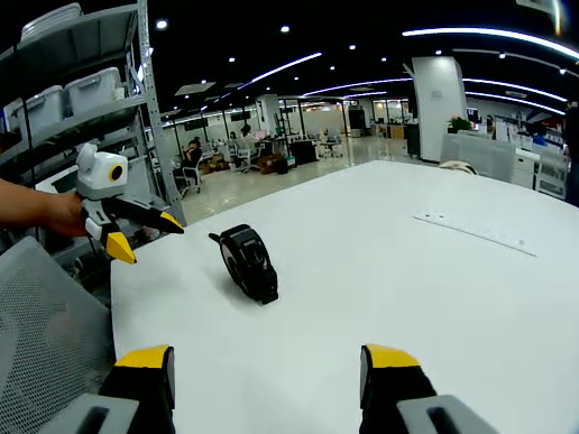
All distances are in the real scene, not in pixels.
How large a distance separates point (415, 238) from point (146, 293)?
480 millimetres

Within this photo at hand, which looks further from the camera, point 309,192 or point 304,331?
point 309,192

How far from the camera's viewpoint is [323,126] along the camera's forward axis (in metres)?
5.646

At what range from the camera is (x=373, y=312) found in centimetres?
24.7

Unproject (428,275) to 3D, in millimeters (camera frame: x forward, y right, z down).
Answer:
(288, 199, 78)

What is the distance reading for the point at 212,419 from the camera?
0.140m

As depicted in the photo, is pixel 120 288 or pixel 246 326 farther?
pixel 120 288

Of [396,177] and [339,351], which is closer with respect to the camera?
[339,351]

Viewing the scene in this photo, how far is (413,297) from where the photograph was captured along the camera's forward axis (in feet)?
0.836

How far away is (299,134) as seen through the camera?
5.626 meters

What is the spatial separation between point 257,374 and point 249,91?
21.099 ft

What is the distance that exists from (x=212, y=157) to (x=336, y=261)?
5.751 meters

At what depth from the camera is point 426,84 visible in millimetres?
3972

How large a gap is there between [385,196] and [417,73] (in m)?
5.378

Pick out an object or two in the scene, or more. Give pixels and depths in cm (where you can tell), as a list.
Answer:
- tape measure [247,260]: 28.0 cm
- mesh chair [2,342]

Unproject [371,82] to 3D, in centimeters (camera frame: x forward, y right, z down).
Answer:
(517.9, 218.5, -350.3)

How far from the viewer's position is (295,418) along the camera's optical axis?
0.464 ft

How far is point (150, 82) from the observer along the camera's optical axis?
2.560ft
